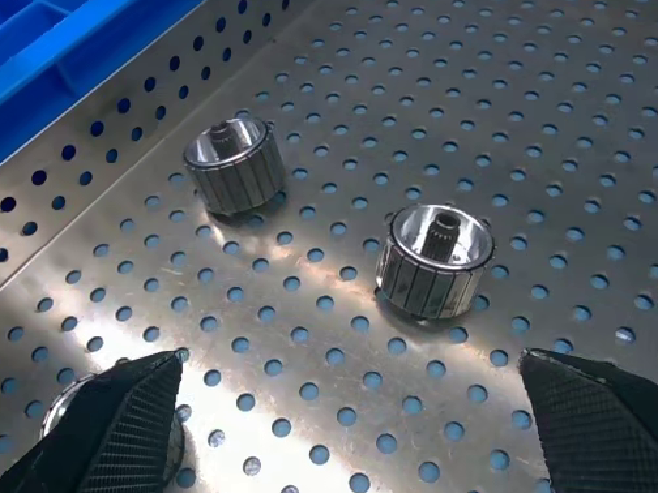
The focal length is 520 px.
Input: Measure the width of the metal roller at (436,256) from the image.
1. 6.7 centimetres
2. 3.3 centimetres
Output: 2
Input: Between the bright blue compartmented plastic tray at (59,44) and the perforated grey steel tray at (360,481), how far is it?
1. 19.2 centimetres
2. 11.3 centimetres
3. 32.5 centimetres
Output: 1
